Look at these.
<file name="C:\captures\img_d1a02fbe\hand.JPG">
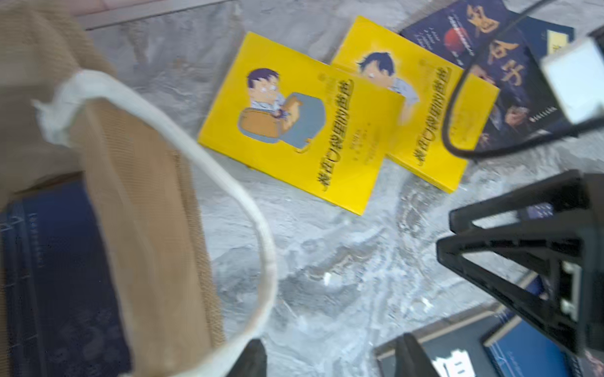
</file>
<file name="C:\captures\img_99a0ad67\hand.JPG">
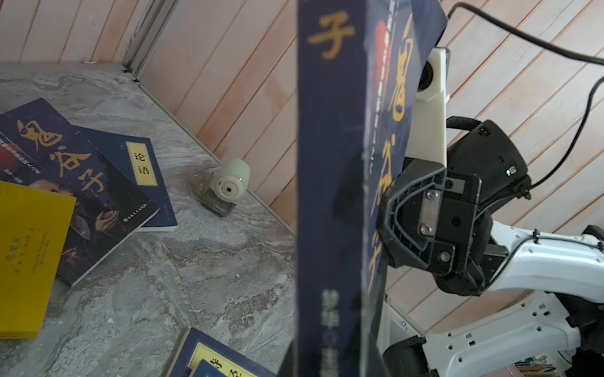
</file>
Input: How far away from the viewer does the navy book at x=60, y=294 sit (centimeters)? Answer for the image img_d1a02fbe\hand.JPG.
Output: 32.5
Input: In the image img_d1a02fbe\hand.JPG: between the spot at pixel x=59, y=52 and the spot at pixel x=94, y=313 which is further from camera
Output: spot at pixel x=94, y=313
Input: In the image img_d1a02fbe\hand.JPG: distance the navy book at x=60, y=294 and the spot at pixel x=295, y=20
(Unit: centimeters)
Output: 39.1
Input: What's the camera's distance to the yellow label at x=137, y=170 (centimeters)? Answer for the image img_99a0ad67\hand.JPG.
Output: 55.3
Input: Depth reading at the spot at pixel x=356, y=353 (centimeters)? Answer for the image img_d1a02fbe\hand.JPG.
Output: 36.2
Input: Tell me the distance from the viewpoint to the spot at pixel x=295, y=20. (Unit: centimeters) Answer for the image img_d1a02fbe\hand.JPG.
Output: 45.3
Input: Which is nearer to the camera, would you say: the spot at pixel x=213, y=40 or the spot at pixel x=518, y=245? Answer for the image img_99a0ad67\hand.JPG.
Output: spot at pixel x=518, y=245
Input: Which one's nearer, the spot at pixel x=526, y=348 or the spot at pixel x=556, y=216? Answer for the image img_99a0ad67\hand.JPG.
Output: spot at pixel x=526, y=348
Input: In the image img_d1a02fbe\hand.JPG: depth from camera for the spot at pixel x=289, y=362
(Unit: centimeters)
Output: 35.8
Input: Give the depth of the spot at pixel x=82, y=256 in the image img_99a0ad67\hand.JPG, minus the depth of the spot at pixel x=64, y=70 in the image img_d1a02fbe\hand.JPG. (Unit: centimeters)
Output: 23.6
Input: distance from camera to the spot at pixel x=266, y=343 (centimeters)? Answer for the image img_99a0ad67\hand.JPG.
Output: 50.6
